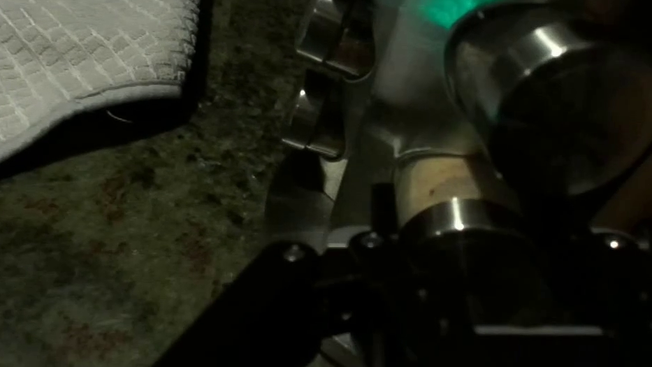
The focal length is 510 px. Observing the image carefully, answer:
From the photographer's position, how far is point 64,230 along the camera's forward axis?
28.6cm

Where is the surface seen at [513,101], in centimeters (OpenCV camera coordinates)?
(4.2, -1.8, 11.2)

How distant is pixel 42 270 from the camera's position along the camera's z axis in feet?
0.883

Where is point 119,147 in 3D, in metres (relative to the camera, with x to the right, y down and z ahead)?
(-0.129, -0.023, 0.331)

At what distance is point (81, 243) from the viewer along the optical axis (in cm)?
28.3

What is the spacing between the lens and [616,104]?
0.111 meters

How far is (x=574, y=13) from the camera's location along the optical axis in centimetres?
11.3

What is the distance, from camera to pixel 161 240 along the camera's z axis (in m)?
0.294

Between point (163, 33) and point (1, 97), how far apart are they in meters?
0.106

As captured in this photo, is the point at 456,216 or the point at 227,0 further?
the point at 227,0

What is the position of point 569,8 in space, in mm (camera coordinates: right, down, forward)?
(57, -41, 114)

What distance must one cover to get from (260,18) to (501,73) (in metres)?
0.385

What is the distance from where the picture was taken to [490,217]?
12.9 cm

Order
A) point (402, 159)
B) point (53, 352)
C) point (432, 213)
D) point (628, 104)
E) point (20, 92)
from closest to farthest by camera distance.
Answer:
1. point (628, 104)
2. point (432, 213)
3. point (402, 159)
4. point (53, 352)
5. point (20, 92)

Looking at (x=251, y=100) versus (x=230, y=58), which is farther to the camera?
(x=230, y=58)

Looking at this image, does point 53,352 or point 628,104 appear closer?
point 628,104

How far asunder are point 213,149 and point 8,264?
129 mm

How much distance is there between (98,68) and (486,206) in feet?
0.946

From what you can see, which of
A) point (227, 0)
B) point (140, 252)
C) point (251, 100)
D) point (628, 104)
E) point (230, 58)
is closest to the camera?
point (628, 104)

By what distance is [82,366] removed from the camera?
24.3 centimetres

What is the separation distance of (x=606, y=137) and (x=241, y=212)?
9.21 inches

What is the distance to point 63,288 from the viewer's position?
0.870 feet

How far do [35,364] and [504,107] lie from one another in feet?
0.760
